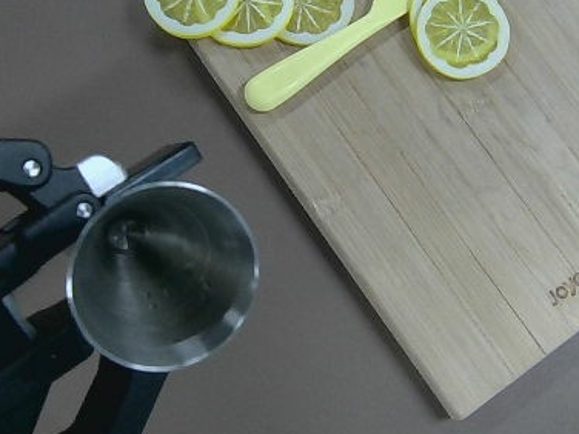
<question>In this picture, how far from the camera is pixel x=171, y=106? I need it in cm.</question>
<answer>43.7</answer>
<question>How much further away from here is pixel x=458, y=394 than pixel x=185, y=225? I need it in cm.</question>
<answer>19.1</answer>
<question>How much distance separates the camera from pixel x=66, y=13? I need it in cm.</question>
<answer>44.5</answer>
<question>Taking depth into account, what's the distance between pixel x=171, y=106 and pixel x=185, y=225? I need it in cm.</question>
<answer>24.5</answer>
